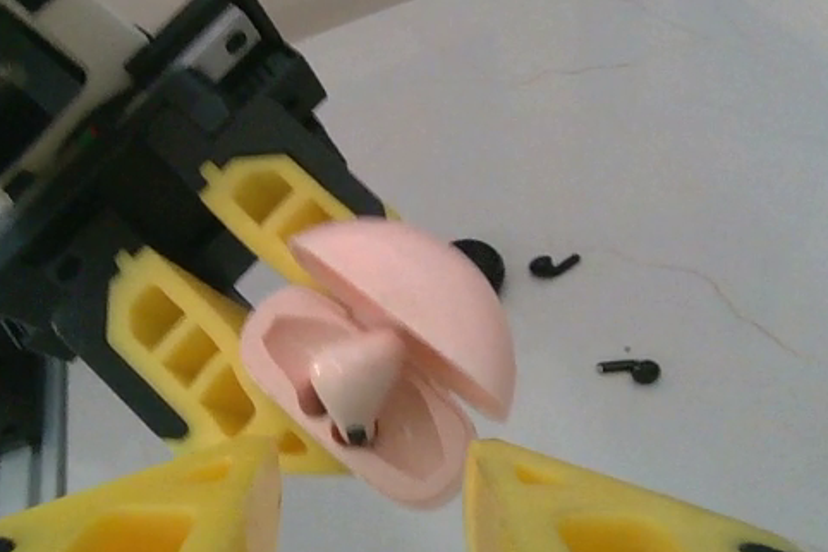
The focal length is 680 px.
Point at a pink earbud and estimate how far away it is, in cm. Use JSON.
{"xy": [356, 372], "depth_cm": 10.6}
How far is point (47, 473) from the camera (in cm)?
42.2
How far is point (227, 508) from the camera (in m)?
0.069
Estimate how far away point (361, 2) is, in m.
0.753
